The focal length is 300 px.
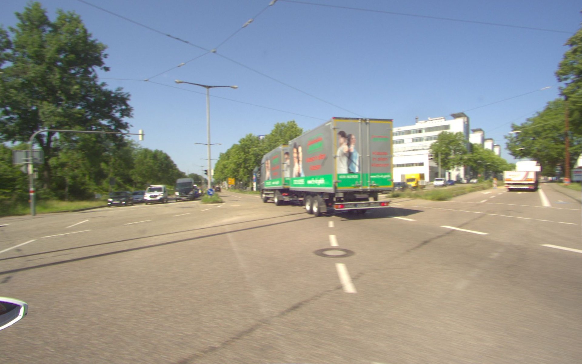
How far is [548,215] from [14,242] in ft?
61.3

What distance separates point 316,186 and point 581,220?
31.3 feet

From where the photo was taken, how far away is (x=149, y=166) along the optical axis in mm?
58517

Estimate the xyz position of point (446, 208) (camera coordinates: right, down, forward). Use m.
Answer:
(8.18, 1.06, 15.68)

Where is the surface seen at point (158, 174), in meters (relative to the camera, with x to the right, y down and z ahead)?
(-31.99, -2.97, 71.73)

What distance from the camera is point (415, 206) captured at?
17.1 m

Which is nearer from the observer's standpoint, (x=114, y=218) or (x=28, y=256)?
(x=28, y=256)

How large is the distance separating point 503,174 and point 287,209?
90.7 ft

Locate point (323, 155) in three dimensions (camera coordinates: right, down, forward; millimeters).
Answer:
(1288, -1206, 11749)

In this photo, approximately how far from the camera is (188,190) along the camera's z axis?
1307 inches

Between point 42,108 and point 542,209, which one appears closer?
point 542,209

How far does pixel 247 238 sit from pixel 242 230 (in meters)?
1.24

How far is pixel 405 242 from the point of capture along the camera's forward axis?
285 inches

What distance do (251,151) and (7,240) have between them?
56933 mm

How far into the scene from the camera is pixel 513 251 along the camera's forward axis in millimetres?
6199

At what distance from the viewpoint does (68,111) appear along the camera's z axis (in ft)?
101

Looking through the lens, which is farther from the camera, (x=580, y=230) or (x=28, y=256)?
(x=580, y=230)

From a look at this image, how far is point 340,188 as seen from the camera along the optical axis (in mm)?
10584

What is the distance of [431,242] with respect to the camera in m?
7.19

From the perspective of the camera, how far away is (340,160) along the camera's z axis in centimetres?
1069

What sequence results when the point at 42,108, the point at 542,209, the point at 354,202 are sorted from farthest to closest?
1. the point at 42,108
2. the point at 542,209
3. the point at 354,202

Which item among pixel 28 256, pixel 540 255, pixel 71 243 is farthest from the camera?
pixel 71 243

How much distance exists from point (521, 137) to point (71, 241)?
9859 cm
